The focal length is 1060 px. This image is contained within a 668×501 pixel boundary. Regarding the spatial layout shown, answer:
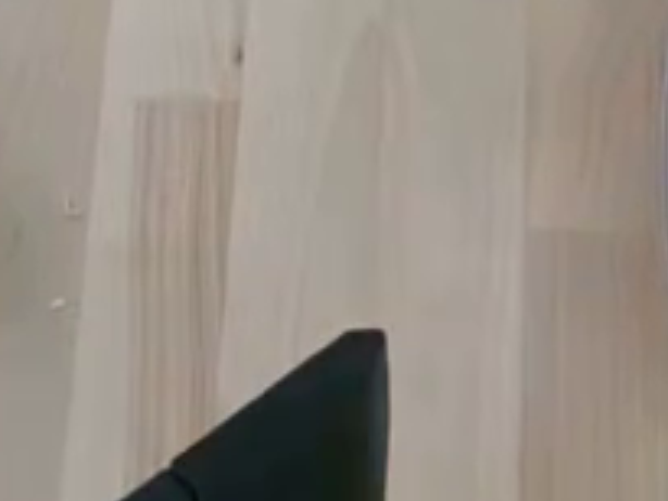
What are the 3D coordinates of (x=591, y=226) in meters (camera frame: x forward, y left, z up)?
(0.325, -0.082, 0.008)

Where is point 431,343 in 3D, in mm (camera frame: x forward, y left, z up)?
(327, -31, -29)

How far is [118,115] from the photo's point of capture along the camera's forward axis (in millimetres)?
359

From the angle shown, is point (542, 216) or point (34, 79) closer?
point (542, 216)

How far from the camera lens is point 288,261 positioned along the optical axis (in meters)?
0.340

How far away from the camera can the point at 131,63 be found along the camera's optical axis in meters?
0.361

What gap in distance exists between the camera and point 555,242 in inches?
12.83

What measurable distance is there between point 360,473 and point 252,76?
0.911ft

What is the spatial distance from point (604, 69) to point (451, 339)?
10.1cm

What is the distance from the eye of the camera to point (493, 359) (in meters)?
0.323

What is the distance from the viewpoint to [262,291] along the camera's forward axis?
340mm

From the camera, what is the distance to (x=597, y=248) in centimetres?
32.3

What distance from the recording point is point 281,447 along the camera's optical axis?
7.7 cm

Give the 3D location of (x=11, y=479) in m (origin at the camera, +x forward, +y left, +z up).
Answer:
(0.344, 0.098, -0.071)

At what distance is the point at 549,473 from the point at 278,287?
0.102 metres

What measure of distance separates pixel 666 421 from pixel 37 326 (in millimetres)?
199

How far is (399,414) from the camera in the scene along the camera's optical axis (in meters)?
0.325

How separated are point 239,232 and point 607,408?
0.421 feet
